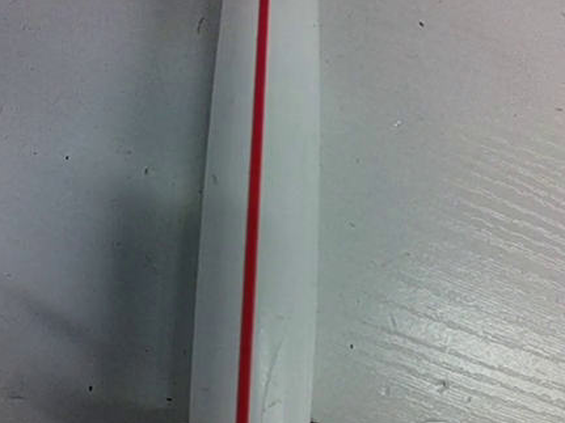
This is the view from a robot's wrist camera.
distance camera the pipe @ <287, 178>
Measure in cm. about 10.7 cm
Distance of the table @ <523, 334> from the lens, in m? about 0.104 m
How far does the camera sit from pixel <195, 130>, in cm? about 12.3 cm
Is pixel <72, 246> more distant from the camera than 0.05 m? yes
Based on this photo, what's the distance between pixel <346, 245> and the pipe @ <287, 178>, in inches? about 0.9 in
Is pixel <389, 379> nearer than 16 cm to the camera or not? yes
